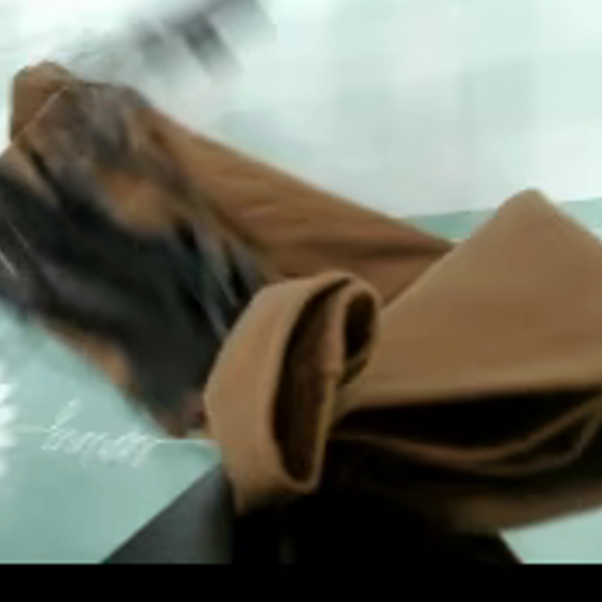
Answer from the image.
depth of pixel (358, 254)
Reply in plain English.
The estimated depth of pixel (358, 254) from the camera is 0.430 metres.
How far off is pixel (385, 209) from pixel (122, 416)? Reply in plain English.
Straight-line distance, pixel (122, 416) to pixel (385, 209): 0.221 metres.
Estimate how far from the lens pixel (22, 503) is. Reply in plain English.
Pixel (22, 503) sits 0.555 metres from the camera.
From where the camera stands, is pixel (385, 209) or pixel (122, 416) closer? Reply in plain English.
Looking at pixel (385, 209) and pixel (122, 416), the camera sits closer to pixel (385, 209).
Find the distance between pixel (5, 344) and the camera. Reply in plain English.
The distance from the camera to pixel (5, 344) is 0.585 metres.
